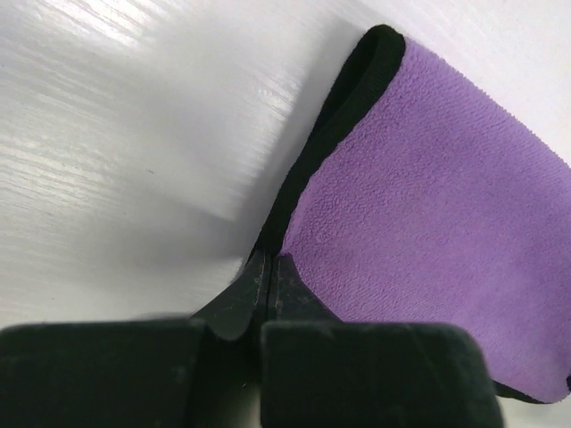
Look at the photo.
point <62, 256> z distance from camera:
12.7 cm
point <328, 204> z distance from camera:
14.9 cm
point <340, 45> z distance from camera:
13.0 cm
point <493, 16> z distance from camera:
14.4 cm
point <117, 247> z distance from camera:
13.2 cm
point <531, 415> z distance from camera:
29.2 cm
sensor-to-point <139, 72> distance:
11.3 cm
